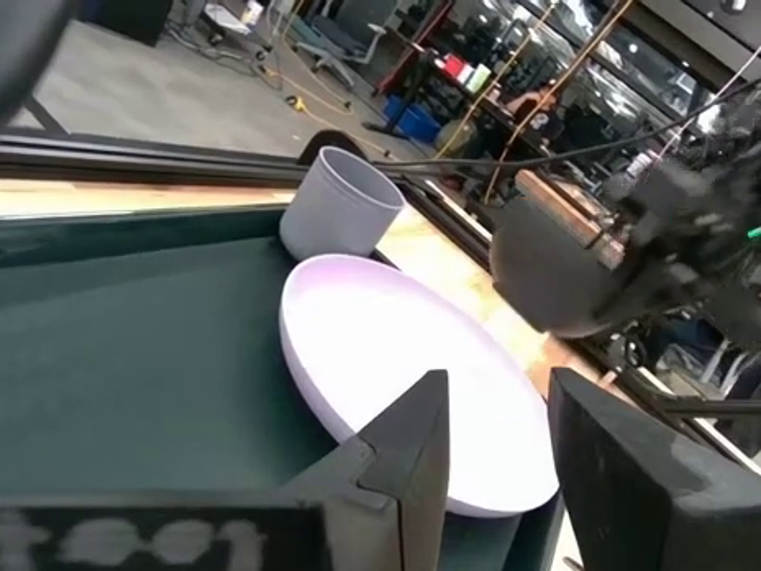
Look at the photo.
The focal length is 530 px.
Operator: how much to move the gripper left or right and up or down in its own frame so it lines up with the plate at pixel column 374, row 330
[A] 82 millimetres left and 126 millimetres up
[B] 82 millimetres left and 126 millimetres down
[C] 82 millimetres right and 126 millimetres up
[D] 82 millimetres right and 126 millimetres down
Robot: B
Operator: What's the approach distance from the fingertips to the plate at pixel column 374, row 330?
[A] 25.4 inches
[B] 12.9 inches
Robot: B
